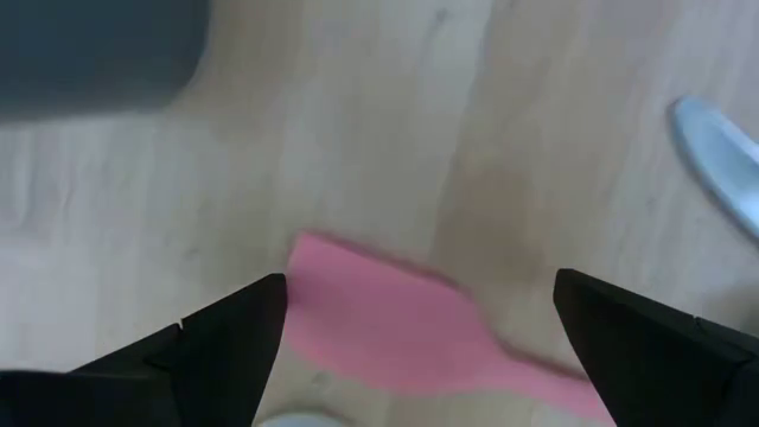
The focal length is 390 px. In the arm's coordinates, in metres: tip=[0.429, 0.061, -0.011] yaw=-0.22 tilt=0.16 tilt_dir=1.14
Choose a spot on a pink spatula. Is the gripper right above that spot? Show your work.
Pink spatula: at (383, 325)
Where the gripper would land: (418, 284)
Error right in the picture: about -0.010 m
Error up in the picture: about -0.008 m
Picture right, in the arm's axes = (cos(yaw), sin(yaw)) = (cos(-0.22), sin(-0.22)) = (0.976, -0.218)
Picture up, in the arm's axes = (-sin(yaw), cos(yaw)) = (0.218, 0.976)
Move = error right * picture right + error up * picture up = -0.010 * (0.976, -0.218) + (-0.008) * (0.218, 0.976) = (-0.012, -0.006) m
Target = tip + move = (0.429, 0.061) + (-0.012, -0.006) = (0.417, 0.055) m
Length of the move = sqrt((-0.012)^2 + (-0.006)^2) = 0.013 m
Lined up (within 0.02 m)? 0.013 < 0.02, so yes
